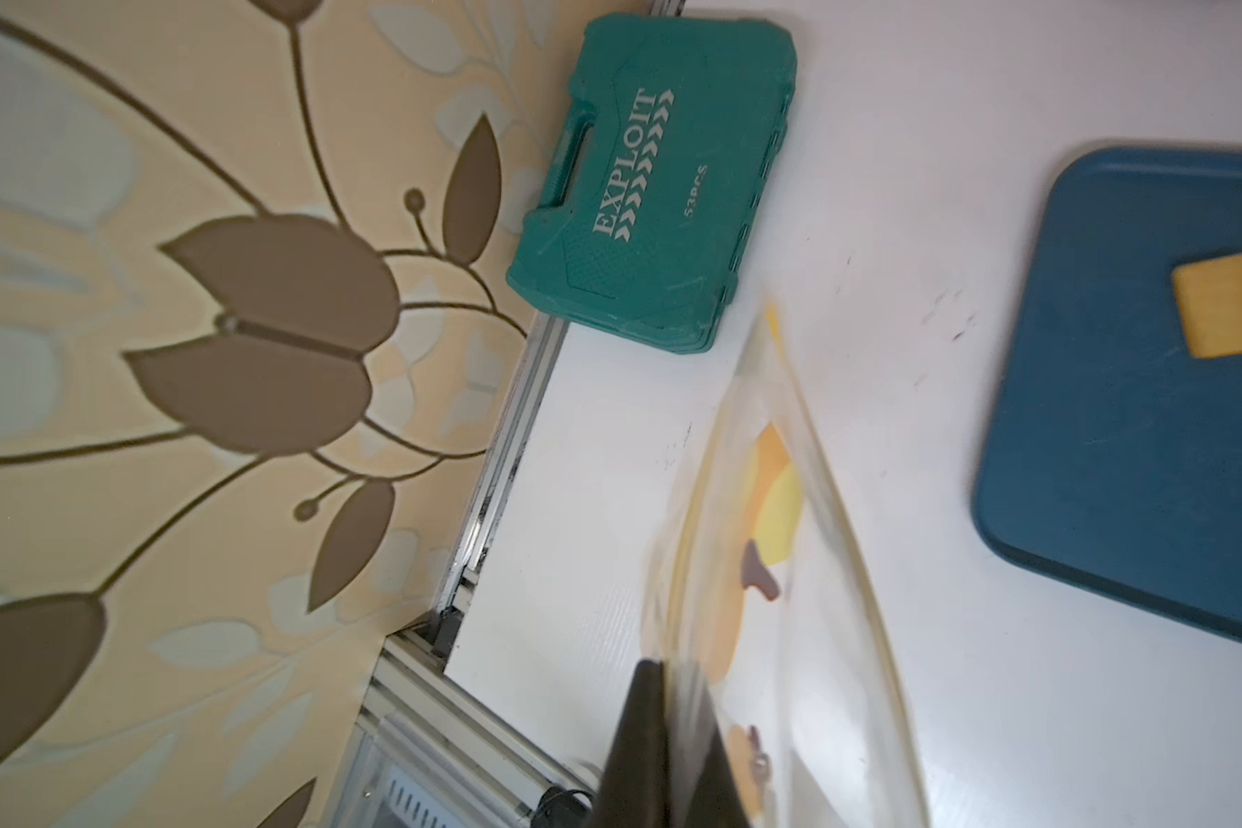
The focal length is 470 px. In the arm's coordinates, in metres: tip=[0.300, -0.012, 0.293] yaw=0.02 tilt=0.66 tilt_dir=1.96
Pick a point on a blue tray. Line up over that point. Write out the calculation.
Blue tray: at (1158, 488)
Going straight down, the gripper lands at: (766, 538)
Offset right in the picture ~ 0.240 m
Offset up in the picture ~ 0.035 m
Picture right, in the arm's axes = (cos(yaw), sin(yaw)) = (cos(0.02), sin(0.02)) = (1.000, 0.020)
Picture up, in the arm's axes = (-sin(yaw), cos(yaw)) = (-0.020, 1.000)
Move = offset right * picture right + offset up * picture up = 0.240 * (1.000, 0.020) + 0.035 * (-0.020, 1.000) = (0.239, 0.040) m
New position = tip + move = (0.300, -0.012) + (0.239, 0.040) = (0.539, 0.028) m
Distance to move = sqrt(0.239**2 + 0.040**2) = 0.242 m
Already lined up (within 0.02 m)? 0.242 >= 0.02, so no
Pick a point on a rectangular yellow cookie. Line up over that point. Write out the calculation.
Rectangular yellow cookie: at (1224, 316)
Going straight down, the gripper lands at: (766, 538)
Offset right in the picture ~ 0.274 m
Offset up in the picture ~ 0.130 m
Picture right, in the arm's axes = (cos(yaw), sin(yaw)) = (cos(0.02), sin(0.02)) = (1.000, 0.020)
Picture up, in the arm's axes = (-sin(yaw), cos(yaw)) = (-0.020, 1.000)
Move = offset right * picture right + offset up * picture up = 0.274 * (1.000, 0.020) + 0.130 * (-0.020, 1.000) = (0.271, 0.135) m
New position = tip + move = (0.300, -0.012) + (0.271, 0.135) = (0.571, 0.123) m
Distance to move = sqrt(0.271**2 + 0.135**2) = 0.303 m
Already lined up (within 0.02 m)? 0.303 >= 0.02, so no
